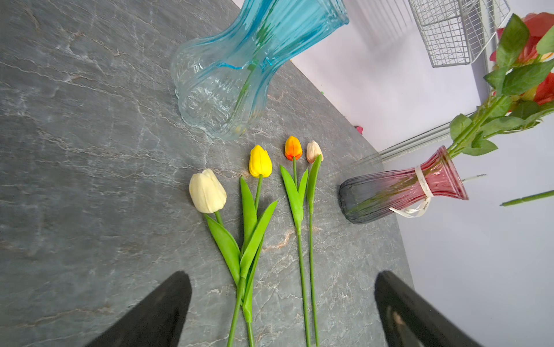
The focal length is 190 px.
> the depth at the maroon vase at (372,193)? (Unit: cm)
41.9 cm.
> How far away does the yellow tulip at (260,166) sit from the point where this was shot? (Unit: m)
0.279 m.
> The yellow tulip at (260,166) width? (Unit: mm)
32 mm.
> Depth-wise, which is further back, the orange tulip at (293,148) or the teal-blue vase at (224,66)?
The orange tulip.
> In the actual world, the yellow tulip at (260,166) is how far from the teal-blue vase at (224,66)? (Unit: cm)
12.8 cm.
